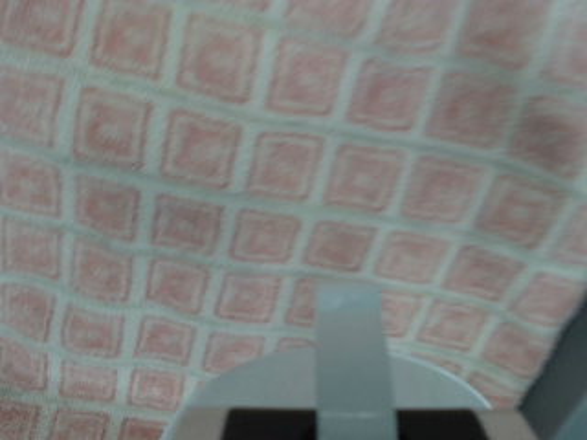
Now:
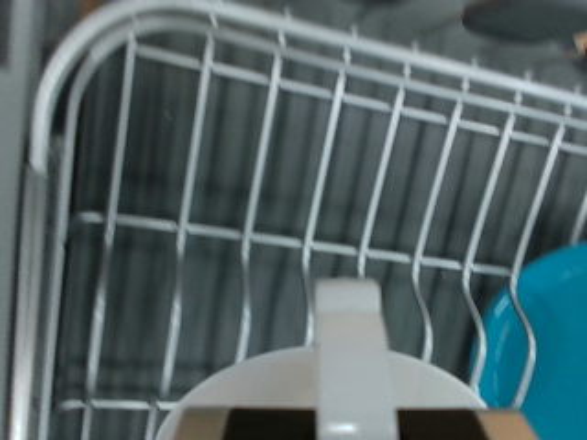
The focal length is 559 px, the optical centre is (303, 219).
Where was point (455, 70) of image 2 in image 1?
out of view
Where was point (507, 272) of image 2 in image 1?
out of view
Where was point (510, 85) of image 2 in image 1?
out of view
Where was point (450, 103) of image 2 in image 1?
out of view
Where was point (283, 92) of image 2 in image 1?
out of view
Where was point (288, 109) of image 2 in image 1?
out of view
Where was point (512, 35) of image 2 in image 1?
out of view
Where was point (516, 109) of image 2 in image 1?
out of view
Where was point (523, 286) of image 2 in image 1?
out of view
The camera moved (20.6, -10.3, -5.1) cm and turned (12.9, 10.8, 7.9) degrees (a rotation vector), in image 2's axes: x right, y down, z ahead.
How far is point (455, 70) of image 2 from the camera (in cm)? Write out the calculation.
Match in image 1: out of view, so can't triangulate
Estimated depth ~ 19.6 cm
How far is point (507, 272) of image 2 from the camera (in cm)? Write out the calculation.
Match in image 1: out of view, so can't triangulate
Estimated depth ~ 31.3 cm
